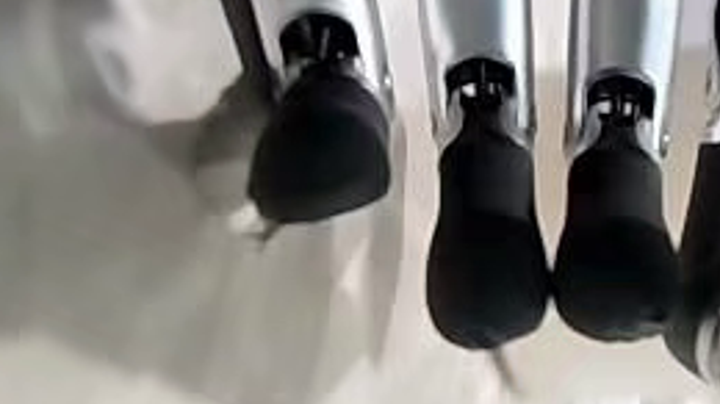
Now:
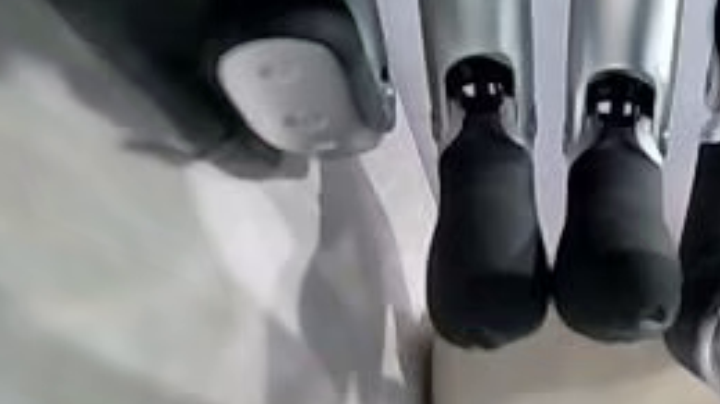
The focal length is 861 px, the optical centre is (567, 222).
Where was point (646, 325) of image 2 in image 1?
on the gripper
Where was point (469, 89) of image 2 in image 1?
on the gripper
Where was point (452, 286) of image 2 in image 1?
on the gripper
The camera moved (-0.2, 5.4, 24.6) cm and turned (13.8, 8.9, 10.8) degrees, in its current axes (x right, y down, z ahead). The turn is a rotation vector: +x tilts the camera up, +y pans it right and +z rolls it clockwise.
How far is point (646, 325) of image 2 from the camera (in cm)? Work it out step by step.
In image 1: it moves with the camera, so can't triangulate
Estimated depth ≈ 11.9 cm
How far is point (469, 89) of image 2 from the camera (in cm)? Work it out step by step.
In image 1: it moves with the camera, so can't triangulate
Estimated depth ≈ 14.4 cm
